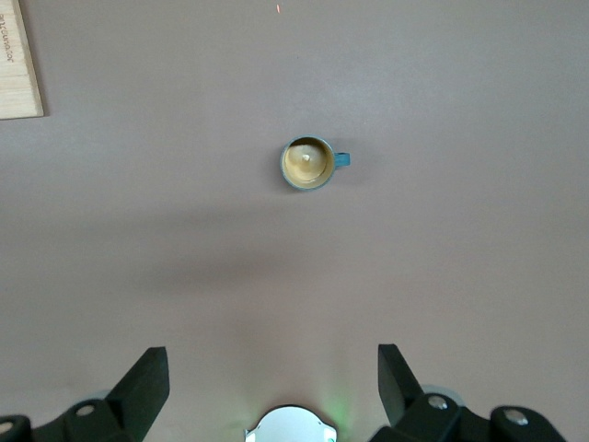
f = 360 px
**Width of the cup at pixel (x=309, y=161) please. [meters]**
~0.093 m

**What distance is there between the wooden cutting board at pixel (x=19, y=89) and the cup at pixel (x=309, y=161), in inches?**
~19.8 in

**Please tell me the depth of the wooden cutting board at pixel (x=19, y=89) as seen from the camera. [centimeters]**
~59.5 cm

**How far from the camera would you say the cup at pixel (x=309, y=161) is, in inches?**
~24.2 in

